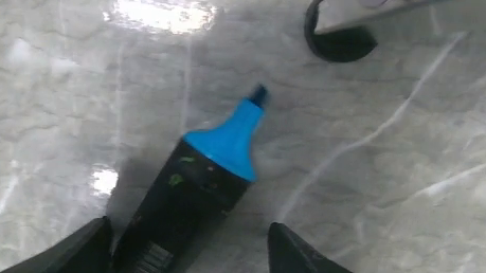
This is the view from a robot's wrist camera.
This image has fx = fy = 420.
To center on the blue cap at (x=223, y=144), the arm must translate right.
